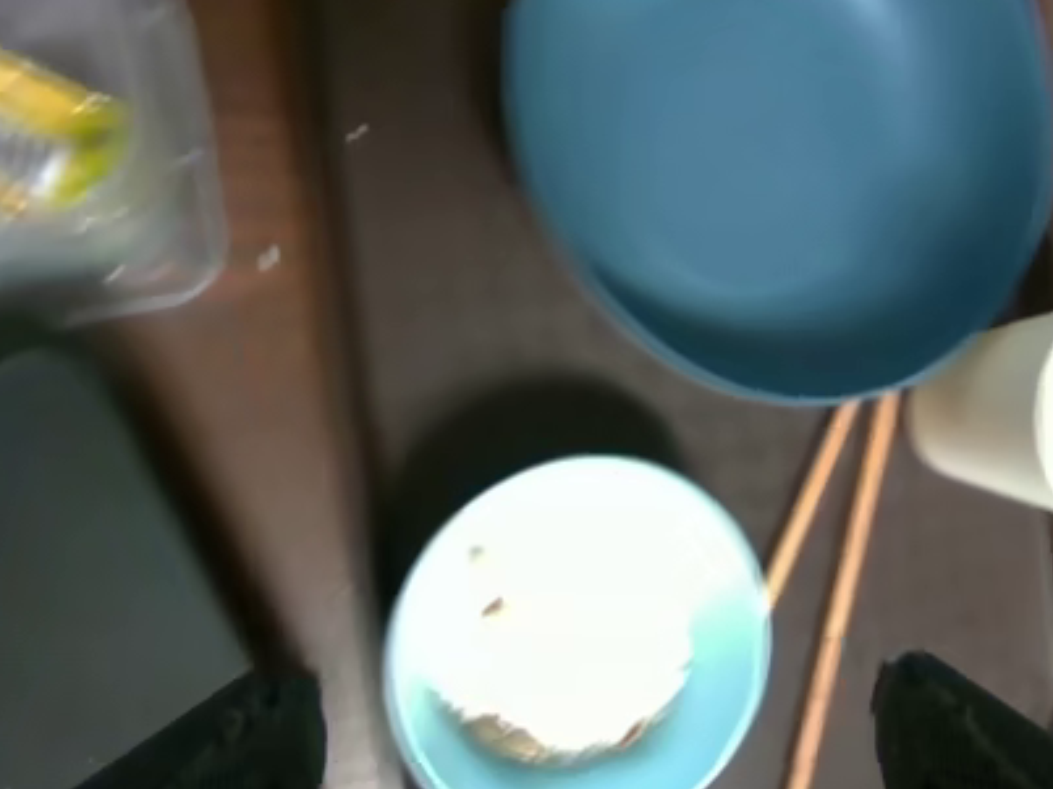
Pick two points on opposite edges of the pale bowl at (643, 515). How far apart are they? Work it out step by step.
Real size ≈ 12.2 cm
Edge pixels: (393, 734), (761, 576)
Size in pixels = sqrt((761 - 393)^2 + (734 - 576)^2) = 400 px
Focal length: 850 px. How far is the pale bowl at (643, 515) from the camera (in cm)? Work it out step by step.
Depth = focal length * real size / size in pixels = 850 * 12.2 / 400 = 25.9 cm
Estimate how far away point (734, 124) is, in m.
0.324
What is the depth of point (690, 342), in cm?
30.2
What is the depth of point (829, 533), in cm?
33.6
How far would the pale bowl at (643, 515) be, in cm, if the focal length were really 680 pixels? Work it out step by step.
Depth = focal length * real size / size in pixels = 680 * 12.2 / 400 = 20.7 cm
